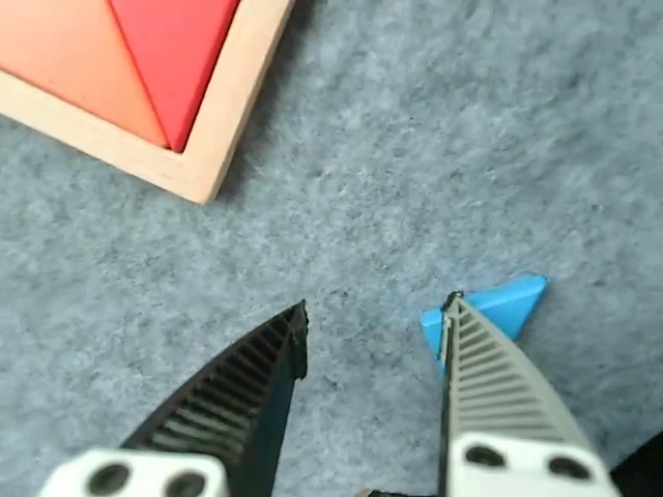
Find the distance between the small blue triangle located at column 510, row 302 and the camera.
A. 60 millimeters B. 123 millimeters
B
How far away from the viewer does pixel column 397, row 132 sit?
A. 117 millimeters B. 212 millimeters
A
How far does pixel column 369, row 186 lie from the point of view of this shot?
A. 121 millimeters B. 195 millimeters C. 505 millimeters D. 314 millimeters
A
What is the distance between pixel column 151, row 180 and the small blue triangle located at column 510, row 302, measured point to point?
A. 97 millimeters B. 52 millimeters
A
